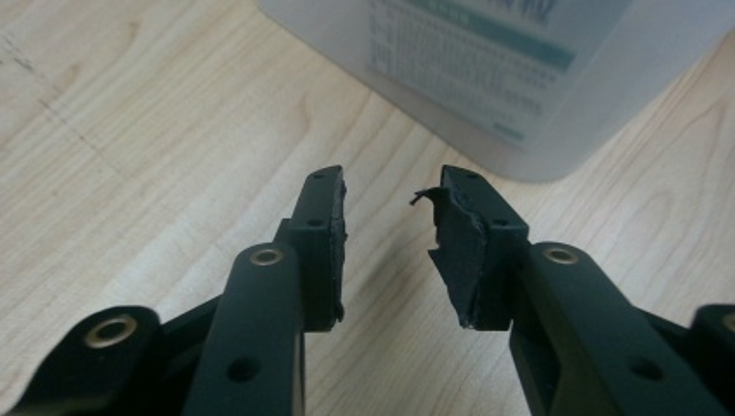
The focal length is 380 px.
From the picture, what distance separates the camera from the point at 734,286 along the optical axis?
118 mm

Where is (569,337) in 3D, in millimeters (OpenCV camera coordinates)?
(31, 20, 57)

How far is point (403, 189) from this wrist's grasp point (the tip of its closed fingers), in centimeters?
2.7

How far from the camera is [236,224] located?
13.3 centimetres

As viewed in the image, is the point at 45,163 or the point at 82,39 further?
the point at 82,39

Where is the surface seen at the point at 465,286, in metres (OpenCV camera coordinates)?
(0.023, 0.018, 0.086)

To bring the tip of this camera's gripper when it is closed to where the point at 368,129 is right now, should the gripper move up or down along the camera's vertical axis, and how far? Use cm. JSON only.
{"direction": "up", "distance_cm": 3.7}

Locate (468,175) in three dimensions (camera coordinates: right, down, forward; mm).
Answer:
(28, -8, 101)

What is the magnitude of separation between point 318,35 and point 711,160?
0.16 metres

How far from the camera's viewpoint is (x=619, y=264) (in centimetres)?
12.2

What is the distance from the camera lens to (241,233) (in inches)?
5.19

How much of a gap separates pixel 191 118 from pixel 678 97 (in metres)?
0.19

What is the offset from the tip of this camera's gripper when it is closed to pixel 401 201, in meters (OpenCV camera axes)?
(0.002, -0.009, 0.021)

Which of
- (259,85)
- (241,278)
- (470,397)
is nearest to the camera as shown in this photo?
(241,278)

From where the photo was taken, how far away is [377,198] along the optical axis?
13.5cm

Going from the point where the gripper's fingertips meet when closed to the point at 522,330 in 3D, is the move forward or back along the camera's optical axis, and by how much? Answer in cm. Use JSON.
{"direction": "back", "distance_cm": 3.7}

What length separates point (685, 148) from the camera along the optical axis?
138mm

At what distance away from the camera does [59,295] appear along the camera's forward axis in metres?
0.13

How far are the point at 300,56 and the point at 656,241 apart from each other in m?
0.15

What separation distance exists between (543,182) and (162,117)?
151 millimetres

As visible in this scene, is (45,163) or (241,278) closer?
(241,278)

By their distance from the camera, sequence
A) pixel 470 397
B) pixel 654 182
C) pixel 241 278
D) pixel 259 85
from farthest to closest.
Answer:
1. pixel 259 85
2. pixel 654 182
3. pixel 470 397
4. pixel 241 278

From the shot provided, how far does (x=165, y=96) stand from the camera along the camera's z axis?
0.16 m

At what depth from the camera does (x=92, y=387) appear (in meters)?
0.05

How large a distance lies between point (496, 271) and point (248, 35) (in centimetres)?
15.1

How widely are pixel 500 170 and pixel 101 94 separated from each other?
0.17m

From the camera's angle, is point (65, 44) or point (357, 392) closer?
point (357, 392)
